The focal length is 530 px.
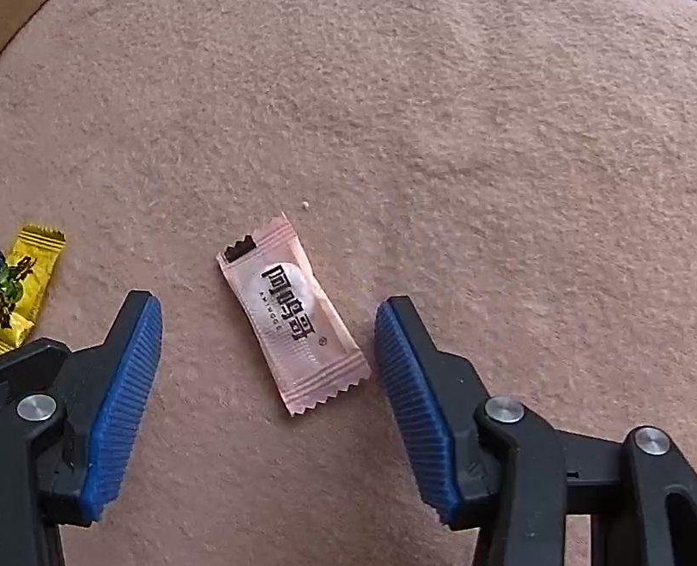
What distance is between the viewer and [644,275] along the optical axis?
12.0 cm

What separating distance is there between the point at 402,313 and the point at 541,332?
36mm

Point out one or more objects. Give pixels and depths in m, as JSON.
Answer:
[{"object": "desk", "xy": [517, 146], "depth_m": 0.136}]

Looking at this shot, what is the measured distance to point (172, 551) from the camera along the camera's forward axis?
122 millimetres

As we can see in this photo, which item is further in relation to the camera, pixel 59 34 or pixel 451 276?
pixel 59 34

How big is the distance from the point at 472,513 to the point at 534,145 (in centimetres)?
9.9

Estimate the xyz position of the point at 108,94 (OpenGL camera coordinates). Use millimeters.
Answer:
(-87, 67, -169)

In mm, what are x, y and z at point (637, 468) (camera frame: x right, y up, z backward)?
(47, -32, -73)

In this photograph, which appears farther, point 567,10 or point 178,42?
point 178,42

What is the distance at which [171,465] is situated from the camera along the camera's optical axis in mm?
129

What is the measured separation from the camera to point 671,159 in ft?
0.413

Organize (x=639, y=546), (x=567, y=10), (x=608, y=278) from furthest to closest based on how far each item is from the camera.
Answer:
1. (x=567, y=10)
2. (x=608, y=278)
3. (x=639, y=546)

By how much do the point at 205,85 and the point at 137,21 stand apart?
0.054 m

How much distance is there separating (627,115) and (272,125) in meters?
0.107

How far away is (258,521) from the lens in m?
0.122

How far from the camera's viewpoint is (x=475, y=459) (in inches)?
3.12

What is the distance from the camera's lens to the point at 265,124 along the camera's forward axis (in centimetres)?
15.3

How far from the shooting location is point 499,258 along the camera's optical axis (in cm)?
12.9
